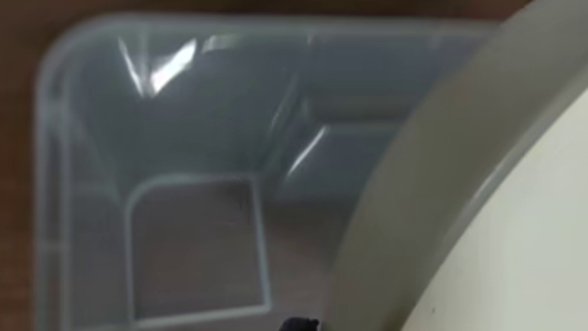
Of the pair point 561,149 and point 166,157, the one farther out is point 166,157.
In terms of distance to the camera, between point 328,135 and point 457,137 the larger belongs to point 328,135.
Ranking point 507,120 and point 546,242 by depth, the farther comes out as point 546,242.
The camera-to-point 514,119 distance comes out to 61 millimeters.
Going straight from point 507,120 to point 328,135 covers 186 millimeters.
